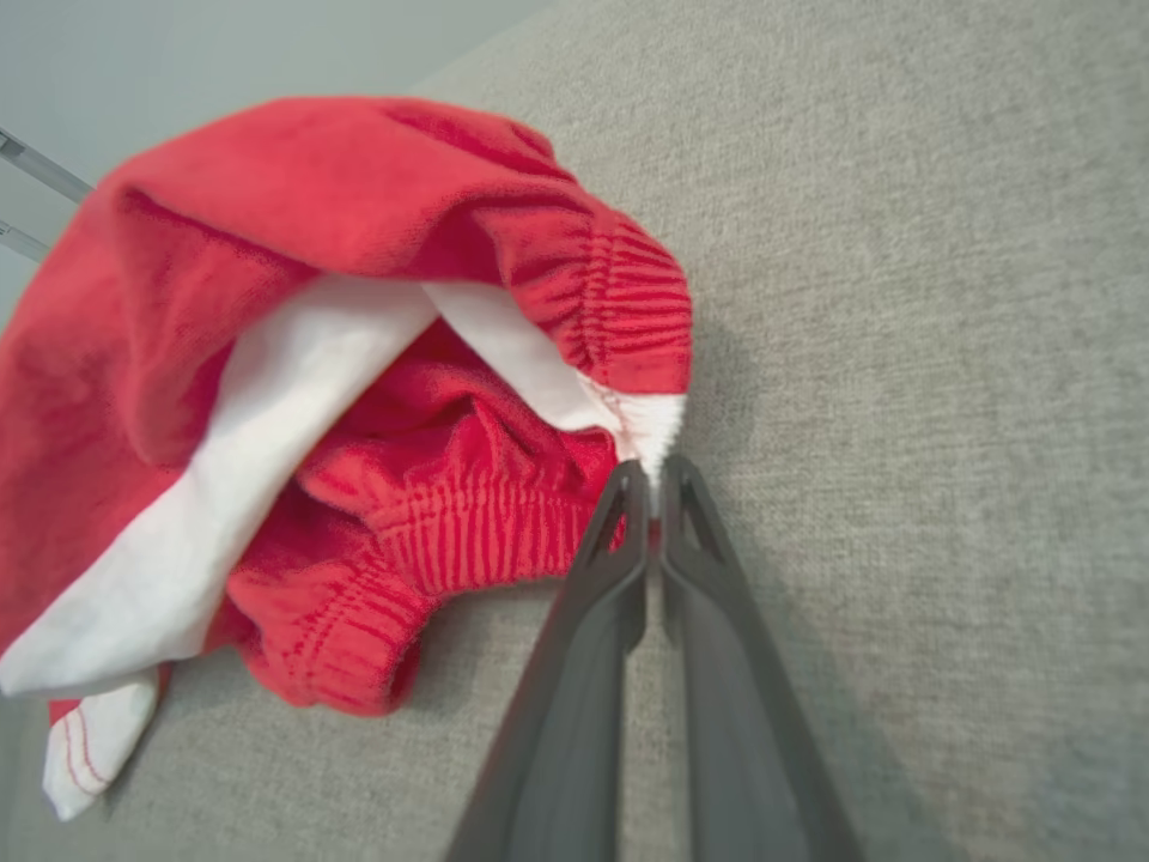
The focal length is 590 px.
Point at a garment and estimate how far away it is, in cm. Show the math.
Location: (342, 307)
Edge pixels: (161, 146), (418, 635)
Apparent span = sqrt((418 - 161)^2 + (635 - 146)^2) = 552 px
Actual span ≈ 9.2 cm
Distance from the camera = focal length * actual span / apparent span = 590 * 9.2 / 552 = 9.8 cm
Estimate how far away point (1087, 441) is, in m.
0.080
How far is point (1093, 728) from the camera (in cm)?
6.8
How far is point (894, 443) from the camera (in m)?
0.093
